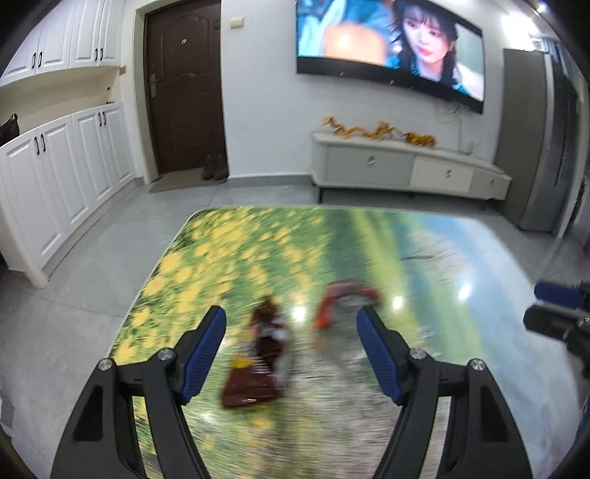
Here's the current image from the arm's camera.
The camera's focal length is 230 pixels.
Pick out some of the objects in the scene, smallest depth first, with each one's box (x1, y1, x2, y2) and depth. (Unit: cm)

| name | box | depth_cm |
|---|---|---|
| red curved object | [313, 281, 380, 329] | 20.1 |
| white cabinet | [101, 103, 133, 189] | 144.9 |
| dark shoe | [214, 154, 229, 181] | 175.5 |
| dark shoe | [202, 154, 215, 181] | 178.7 |
| brown doormat | [149, 168, 227, 193] | 187.2 |

